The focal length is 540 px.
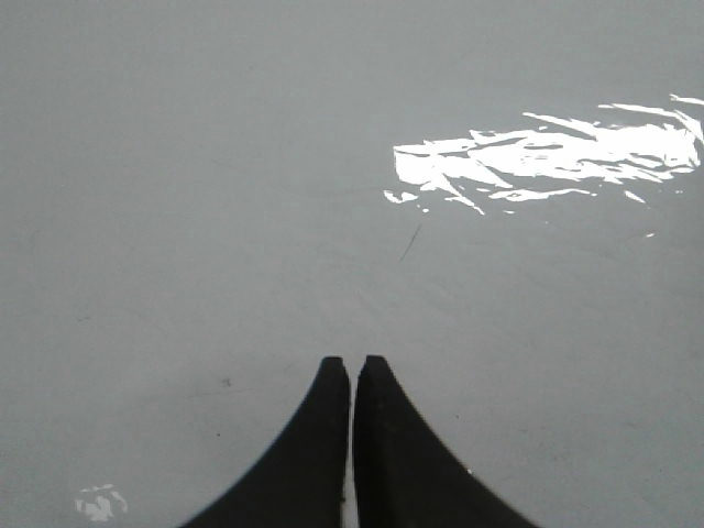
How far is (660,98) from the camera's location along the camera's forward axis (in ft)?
0.758

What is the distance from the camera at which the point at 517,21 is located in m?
0.247

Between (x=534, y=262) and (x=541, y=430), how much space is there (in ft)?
0.201

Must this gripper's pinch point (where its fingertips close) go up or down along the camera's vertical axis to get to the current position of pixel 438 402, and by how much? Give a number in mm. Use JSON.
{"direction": "down", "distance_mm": 23}

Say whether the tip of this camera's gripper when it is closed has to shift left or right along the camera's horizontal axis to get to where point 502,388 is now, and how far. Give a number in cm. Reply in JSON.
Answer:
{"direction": "right", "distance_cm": 5.3}

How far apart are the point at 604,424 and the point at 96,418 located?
181mm

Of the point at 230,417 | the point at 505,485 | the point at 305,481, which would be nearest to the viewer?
the point at 305,481

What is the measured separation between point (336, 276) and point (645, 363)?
115 mm

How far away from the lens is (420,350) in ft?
0.658

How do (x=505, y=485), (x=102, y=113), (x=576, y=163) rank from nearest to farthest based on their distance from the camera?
(x=505, y=485)
(x=576, y=163)
(x=102, y=113)

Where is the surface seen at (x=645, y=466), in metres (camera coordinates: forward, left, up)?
(0.180, -0.096, -0.074)

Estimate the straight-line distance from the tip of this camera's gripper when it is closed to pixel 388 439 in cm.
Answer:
3.6

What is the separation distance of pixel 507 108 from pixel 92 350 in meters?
0.195

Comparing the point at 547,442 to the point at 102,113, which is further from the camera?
the point at 102,113

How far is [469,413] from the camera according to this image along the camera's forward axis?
0.188 m

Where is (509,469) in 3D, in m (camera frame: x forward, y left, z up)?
(0.180, -0.052, -0.075)

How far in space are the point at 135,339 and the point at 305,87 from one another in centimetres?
12.9

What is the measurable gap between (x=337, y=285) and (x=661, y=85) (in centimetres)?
16.2

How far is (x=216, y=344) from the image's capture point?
8.24 inches

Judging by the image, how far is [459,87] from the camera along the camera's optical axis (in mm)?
239

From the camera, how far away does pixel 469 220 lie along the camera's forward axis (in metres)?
0.218

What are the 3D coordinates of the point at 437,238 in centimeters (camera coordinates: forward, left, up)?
(21.7, -3.4, 0.2)

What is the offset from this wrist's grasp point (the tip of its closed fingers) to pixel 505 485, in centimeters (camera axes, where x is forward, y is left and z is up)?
(6.2, -5.0, -4.6)

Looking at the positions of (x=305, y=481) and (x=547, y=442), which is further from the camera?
(x=547, y=442)

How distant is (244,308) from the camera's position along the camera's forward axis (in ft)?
0.700

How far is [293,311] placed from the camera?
21.1 cm
